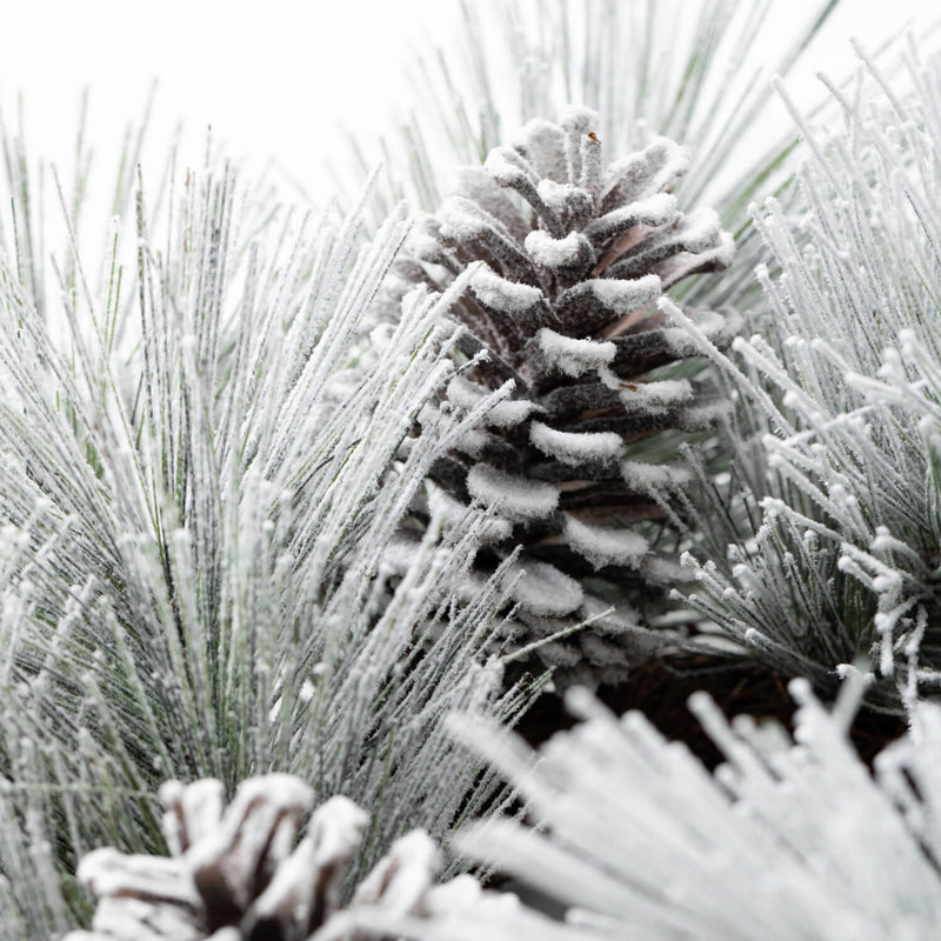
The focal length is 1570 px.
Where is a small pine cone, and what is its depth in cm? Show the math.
Location: (573, 376)
Opposite edges: (564, 118), (592, 682)
Size in pixels = sqrt((592 - 564)^2 + (682 - 118)^2) = 565 px
Physical size ≈ 7.8 cm
Distance from the camera = focal length * physical size / size in pixels = 1570 * 7.8 / 565 = 21.7 cm
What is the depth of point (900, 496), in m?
0.19
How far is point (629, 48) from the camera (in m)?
0.27
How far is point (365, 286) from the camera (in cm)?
19.1
